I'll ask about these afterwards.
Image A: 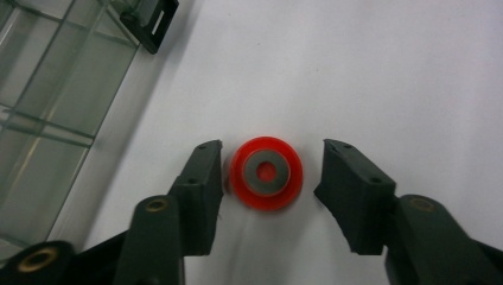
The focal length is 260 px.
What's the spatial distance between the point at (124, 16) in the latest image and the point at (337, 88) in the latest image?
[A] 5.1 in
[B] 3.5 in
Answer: [B] 3.5 in
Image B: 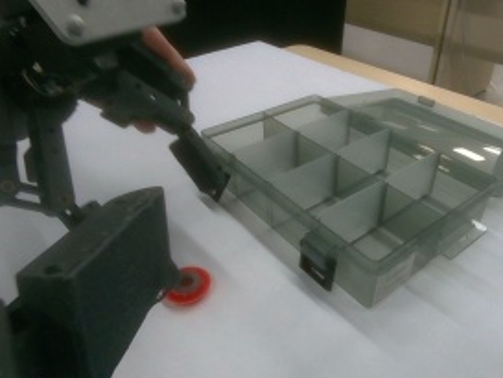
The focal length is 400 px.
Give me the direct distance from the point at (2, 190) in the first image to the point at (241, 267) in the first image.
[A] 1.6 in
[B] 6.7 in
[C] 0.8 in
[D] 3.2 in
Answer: [D] 3.2 in
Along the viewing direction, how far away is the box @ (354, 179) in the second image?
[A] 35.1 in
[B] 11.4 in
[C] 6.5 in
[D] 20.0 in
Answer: [B] 11.4 in
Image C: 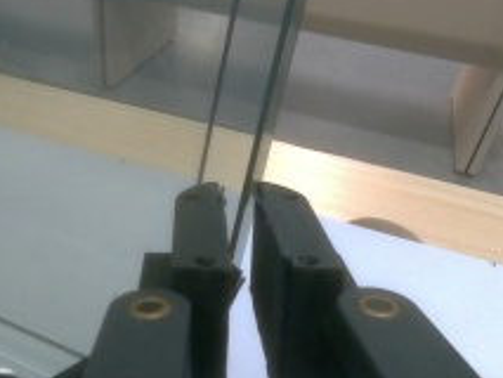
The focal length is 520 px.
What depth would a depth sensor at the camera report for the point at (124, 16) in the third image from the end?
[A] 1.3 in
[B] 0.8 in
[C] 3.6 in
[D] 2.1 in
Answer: [C] 3.6 in
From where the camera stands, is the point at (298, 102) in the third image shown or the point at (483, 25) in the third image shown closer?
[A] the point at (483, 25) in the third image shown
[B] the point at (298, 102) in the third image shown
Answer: [A] the point at (483, 25) in the third image shown
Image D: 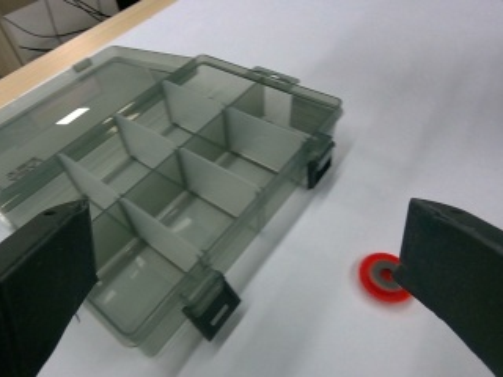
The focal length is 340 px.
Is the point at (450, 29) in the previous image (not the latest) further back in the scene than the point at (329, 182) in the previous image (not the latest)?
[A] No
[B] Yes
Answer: [B] Yes
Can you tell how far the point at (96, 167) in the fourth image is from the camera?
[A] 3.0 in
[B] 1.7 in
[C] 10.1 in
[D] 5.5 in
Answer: [C] 10.1 in
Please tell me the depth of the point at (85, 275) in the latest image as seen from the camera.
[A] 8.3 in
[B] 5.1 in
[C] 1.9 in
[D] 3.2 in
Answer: [D] 3.2 in
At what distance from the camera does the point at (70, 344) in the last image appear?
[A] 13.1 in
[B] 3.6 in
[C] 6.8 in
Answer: [C] 6.8 in
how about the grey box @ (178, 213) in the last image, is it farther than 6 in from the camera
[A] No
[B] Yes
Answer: [B] Yes
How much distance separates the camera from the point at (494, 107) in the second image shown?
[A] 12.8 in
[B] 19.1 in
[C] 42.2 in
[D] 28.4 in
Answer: [B] 19.1 in
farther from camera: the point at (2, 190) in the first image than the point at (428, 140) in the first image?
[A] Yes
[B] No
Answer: [B] No
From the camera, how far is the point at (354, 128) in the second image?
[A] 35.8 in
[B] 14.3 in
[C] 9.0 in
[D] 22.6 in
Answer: [B] 14.3 in
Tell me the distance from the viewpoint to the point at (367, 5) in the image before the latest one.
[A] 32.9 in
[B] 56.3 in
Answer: [B] 56.3 in
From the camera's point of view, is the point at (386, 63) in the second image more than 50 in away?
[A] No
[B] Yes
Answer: [B] Yes
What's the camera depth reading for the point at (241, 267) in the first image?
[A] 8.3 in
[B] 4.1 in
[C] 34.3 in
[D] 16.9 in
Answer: [B] 4.1 in
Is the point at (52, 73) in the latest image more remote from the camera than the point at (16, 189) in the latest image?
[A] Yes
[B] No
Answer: [A] Yes
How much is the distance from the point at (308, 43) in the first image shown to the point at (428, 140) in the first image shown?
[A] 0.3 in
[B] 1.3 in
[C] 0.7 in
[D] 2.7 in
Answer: [D] 2.7 in
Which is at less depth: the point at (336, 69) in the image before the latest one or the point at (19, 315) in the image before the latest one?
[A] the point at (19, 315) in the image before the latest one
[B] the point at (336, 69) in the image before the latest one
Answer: [A] the point at (19, 315) in the image before the latest one
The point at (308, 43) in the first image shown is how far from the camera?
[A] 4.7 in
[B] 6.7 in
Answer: [A] 4.7 in
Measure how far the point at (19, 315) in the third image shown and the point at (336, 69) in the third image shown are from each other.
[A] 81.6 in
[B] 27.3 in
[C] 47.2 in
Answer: [A] 81.6 in
